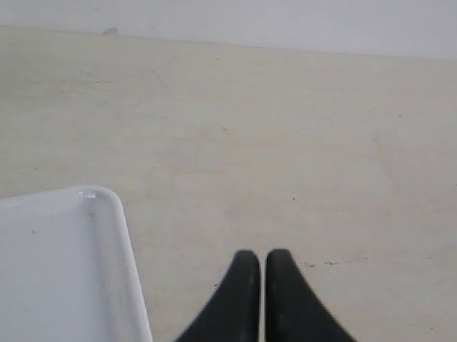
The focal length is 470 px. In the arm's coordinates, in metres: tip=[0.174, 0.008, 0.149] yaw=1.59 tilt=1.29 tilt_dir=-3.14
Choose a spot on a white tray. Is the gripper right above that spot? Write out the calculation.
White tray: pixel (56, 328)
Where the gripper would land: below the picture
Gap right in the picture ~ -0.118 m
Gap up in the picture ~ 0.096 m
Picture right, in the arm's axes = (cos(yaw), sin(yaw)) = (cos(1.59), sin(1.59)) = (-0.019, 1.000)
Picture up, in the arm's axes = (-sin(yaw), cos(yaw)) = (-1.000, -0.019)
Move = gap right * picture right + gap up * picture up = -0.118 * (-0.019, 1.000) + 0.096 * (-1.000, -0.019) = (-0.094, -0.120) m
New position = tip + move = (0.174, 0.008) + (-0.094, -0.120) = (0.080, -0.112) m
Distance to move = sqrt((-0.094)**2 + (-0.120)**2) = 0.152 m
Lined up (within 0.02 m)? 0.152 >= 0.02, so no
